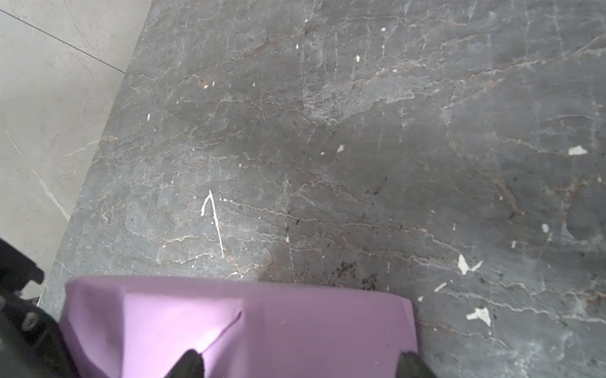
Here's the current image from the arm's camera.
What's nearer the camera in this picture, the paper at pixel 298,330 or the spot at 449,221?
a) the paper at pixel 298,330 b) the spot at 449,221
a
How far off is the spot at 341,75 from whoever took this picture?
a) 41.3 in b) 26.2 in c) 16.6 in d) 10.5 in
d
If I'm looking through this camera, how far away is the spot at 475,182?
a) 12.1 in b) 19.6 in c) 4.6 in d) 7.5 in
d
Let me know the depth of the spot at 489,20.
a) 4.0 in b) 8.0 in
b
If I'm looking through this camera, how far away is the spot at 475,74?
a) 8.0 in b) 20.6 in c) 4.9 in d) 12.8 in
a
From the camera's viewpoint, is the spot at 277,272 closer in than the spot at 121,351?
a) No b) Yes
a
